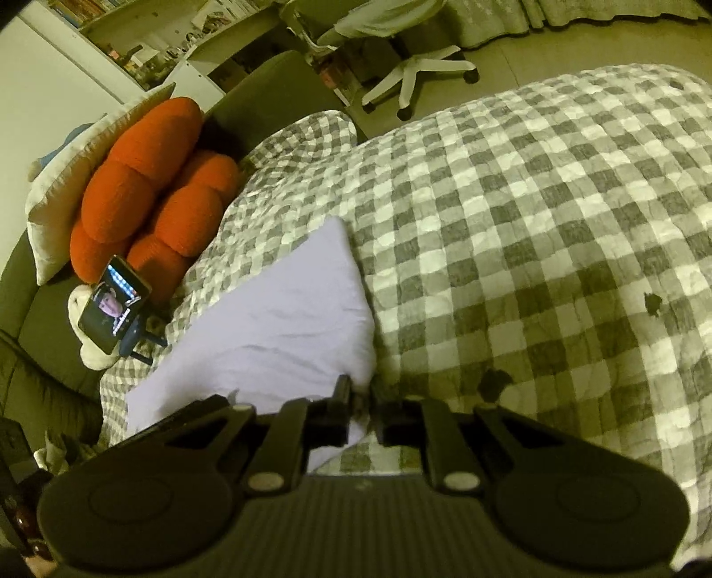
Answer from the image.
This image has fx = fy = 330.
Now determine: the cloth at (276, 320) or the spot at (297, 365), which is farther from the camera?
The cloth at (276, 320).
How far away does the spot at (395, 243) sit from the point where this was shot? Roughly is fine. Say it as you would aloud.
Twenty-three centimetres.
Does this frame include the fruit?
No.
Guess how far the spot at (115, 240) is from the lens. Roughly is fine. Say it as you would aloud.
Forty centimetres.
